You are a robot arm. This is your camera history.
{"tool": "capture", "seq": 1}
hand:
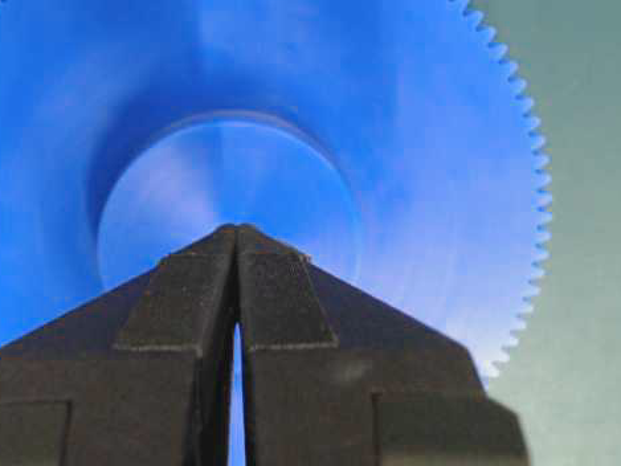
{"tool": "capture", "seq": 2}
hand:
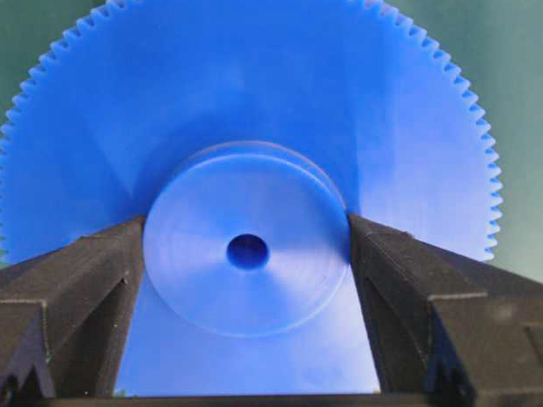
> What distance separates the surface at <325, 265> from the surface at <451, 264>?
57 mm
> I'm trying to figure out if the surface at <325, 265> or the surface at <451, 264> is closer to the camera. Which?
the surface at <451, 264>
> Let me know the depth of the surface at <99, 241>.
136 mm
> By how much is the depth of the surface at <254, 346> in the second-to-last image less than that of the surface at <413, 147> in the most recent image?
79 mm
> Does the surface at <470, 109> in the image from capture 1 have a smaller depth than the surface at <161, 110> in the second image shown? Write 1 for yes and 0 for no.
0
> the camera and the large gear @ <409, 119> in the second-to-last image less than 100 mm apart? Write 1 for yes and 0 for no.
0
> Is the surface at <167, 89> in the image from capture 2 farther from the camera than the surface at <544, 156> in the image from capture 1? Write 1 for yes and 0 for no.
0
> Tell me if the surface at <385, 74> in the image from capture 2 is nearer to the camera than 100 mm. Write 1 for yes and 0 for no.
0
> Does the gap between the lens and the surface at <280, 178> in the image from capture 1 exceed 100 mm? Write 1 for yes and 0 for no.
1
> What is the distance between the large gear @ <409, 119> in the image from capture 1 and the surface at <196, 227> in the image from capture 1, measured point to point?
58 mm
